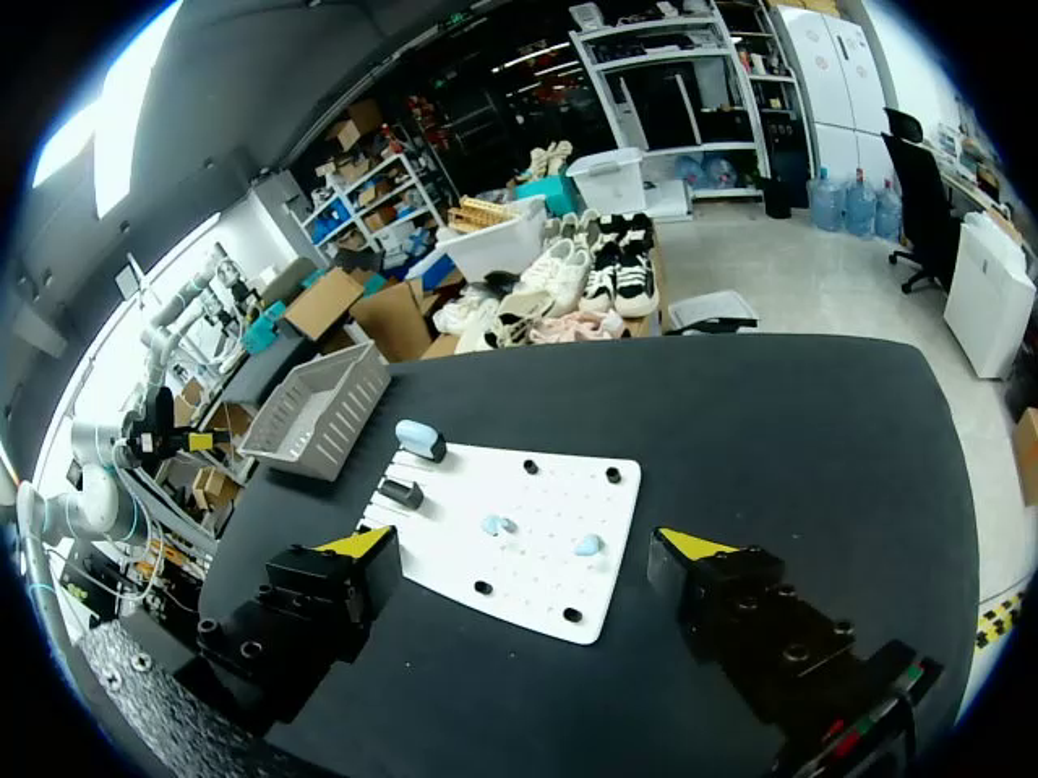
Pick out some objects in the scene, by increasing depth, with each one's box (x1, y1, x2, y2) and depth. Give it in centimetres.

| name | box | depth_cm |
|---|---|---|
| light blue plastic piece | [574, 533, 603, 556] | 22.1 |
| light blue plastic piece | [482, 514, 516, 536] | 26.2 |
| white perforated board | [360, 444, 641, 645] | 27.0 |
| light blue plastic piece | [396, 420, 446, 462] | 34.7 |
| gray plastic basket | [240, 344, 389, 481] | 62.1 |
| black and white sneaker | [615, 246, 658, 318] | 78.4 |
| white shoe | [475, 290, 555, 350] | 82.4 |
| black and white sneaker | [579, 242, 621, 313] | 84.7 |
| white shoe | [547, 250, 590, 318] | 91.7 |
| white shoe | [517, 240, 574, 292] | 95.1 |
| white plastic bin | [566, 147, 647, 214] | 109.1 |
| white plastic bin | [436, 194, 547, 282] | 113.5 |
| cardboard box | [284, 267, 363, 340] | 124.7 |
| cardboard box | [350, 284, 431, 361] | 160.0 |
| cardboard box | [363, 206, 397, 232] | 327.4 |

